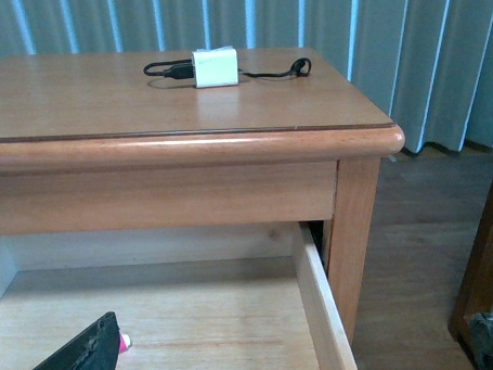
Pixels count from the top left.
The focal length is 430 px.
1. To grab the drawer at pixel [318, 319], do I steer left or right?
Right
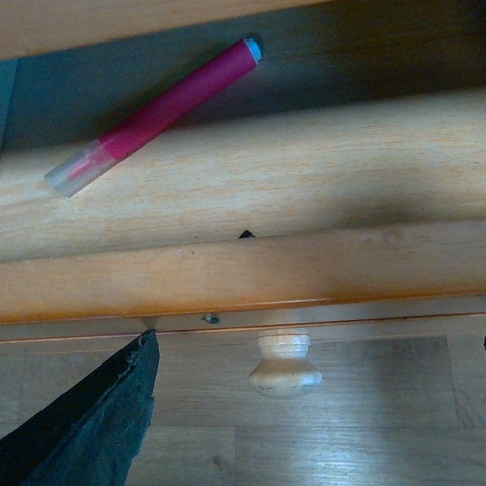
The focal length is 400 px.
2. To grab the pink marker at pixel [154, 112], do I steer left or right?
Left
